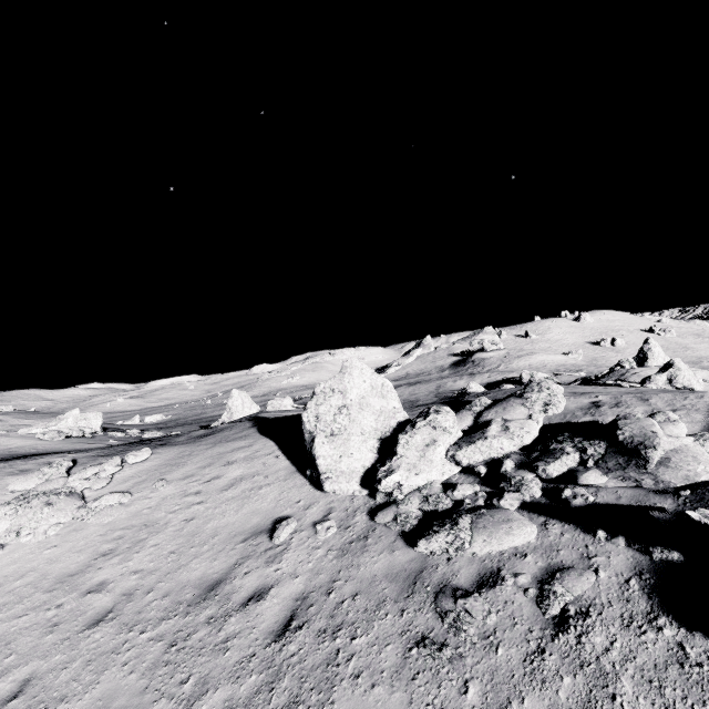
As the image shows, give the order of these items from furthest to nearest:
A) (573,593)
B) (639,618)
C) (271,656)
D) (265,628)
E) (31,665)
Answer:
(31,665) → (265,628) → (271,656) → (573,593) → (639,618)

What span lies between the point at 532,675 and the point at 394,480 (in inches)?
173

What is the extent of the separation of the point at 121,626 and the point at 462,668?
20.9 feet

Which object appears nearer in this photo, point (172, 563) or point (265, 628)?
point (265, 628)

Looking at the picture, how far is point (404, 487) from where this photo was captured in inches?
323

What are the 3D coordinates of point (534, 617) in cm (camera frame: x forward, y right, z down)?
(466, 237, 346)

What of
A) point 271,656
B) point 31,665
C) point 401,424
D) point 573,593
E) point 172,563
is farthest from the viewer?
point 401,424

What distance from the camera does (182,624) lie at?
642 cm

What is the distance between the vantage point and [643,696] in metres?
3.61

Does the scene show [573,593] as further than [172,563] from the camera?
No

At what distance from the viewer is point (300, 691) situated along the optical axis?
4742 millimetres

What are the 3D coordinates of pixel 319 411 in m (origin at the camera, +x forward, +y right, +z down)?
(10.69, -1.05, 1.72)

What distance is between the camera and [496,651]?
14.5ft

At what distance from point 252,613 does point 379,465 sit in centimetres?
411

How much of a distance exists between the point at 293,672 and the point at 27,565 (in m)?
8.67

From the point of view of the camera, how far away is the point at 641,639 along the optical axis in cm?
406

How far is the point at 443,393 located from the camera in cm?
5809

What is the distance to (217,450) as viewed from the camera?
14.2 m

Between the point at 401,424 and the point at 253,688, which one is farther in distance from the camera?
the point at 401,424

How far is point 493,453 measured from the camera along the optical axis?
8.29 metres

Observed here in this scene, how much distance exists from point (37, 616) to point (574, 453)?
1159 cm

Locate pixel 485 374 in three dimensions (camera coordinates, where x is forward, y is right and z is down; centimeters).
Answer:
(6681, 2474, 386)

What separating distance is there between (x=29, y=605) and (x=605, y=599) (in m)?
11.1
